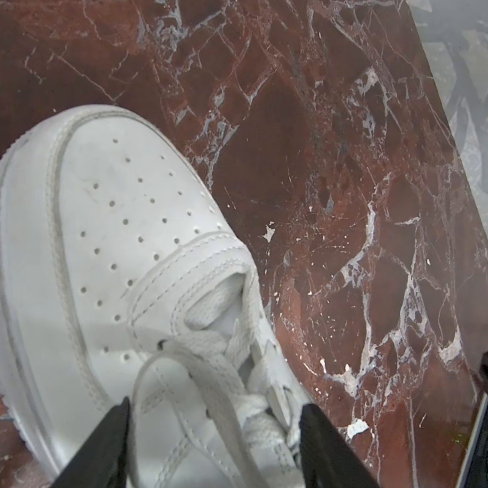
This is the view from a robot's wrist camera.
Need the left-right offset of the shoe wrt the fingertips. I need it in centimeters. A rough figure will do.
3 left
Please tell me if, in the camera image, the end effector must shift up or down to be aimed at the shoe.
up
